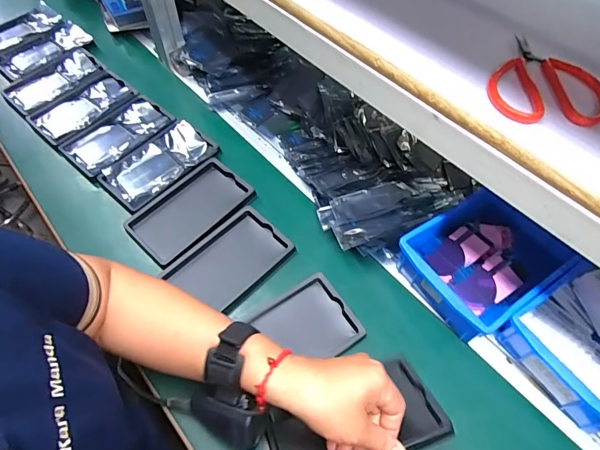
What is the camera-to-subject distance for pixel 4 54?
70.9 centimetres

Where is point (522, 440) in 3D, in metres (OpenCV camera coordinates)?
(0.224, 0.216, 0.426)

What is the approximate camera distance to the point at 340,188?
0.54 metres

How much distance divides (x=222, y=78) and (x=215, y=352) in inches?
19.15

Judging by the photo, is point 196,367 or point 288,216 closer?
point 196,367

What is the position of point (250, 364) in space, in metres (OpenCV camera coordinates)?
(-0.041, 0.117, 0.347)

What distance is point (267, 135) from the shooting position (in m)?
0.64

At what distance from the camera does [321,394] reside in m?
0.33

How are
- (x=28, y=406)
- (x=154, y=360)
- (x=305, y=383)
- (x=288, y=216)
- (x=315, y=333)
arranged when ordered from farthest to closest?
1. (x=288, y=216)
2. (x=315, y=333)
3. (x=154, y=360)
4. (x=305, y=383)
5. (x=28, y=406)

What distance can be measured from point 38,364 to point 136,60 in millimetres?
637

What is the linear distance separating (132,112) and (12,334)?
0.48 meters

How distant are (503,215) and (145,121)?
1.779ft

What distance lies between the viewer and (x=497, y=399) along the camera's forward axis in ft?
1.47

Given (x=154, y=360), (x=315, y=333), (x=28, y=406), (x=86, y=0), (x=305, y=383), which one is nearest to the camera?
(x=28, y=406)

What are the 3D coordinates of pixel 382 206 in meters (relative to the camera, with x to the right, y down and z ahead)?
(0.103, -0.023, 0.520)

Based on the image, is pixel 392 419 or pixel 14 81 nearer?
pixel 392 419

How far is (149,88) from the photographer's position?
0.71 meters

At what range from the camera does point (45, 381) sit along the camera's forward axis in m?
0.25

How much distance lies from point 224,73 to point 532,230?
20.62 inches

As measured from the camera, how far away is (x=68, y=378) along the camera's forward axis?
0.880ft

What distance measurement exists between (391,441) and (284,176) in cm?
36.7

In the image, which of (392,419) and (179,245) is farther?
(179,245)

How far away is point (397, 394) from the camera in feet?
1.18
